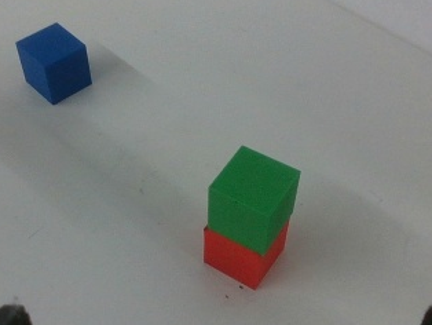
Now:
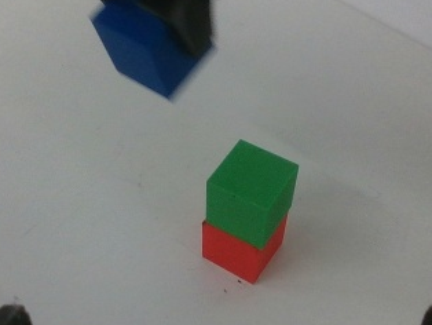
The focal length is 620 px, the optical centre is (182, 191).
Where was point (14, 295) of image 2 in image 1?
[14, 296]
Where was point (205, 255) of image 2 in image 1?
[207, 261]
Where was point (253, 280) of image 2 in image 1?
[255, 285]
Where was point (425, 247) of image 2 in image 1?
[427, 253]
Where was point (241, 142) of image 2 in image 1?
[243, 148]
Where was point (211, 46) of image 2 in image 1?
moved
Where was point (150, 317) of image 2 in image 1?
[152, 322]
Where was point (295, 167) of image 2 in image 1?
[296, 173]
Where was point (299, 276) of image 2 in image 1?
[300, 281]
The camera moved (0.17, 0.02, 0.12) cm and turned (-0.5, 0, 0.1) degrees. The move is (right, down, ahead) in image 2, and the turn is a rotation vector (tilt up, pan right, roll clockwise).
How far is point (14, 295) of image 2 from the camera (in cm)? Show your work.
Same point in image 1: (14, 296)
Lens distortion: small
Corrected for the turn = (14, 296) rotated by (0.5, 0, -0.1) degrees = (14, 291)
Shift in y = 291 - 295 = -4 px, too small to triangulate
Depth ≈ 49.4 cm
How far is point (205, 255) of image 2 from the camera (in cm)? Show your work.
Same point in image 1: (207, 261)
Lens distortion: small
Corrected for the turn = (207, 261) rotated by (0.5, 0, -0.1) degrees = (207, 255)
Shift in x = 207 - 205 = 2 px, too small to triangulate
Depth ≈ 51.6 cm
